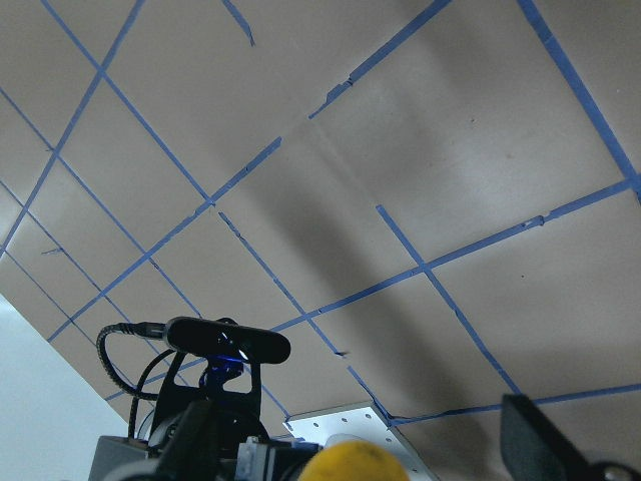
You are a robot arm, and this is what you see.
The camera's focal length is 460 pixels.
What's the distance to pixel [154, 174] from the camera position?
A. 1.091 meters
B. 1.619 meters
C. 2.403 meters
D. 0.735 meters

D

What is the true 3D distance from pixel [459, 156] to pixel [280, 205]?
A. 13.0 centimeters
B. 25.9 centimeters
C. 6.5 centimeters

B

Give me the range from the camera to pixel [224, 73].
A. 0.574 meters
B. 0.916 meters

A

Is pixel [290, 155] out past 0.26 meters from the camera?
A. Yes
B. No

A

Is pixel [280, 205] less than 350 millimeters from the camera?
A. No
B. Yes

A

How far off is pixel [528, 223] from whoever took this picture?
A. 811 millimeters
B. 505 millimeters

B

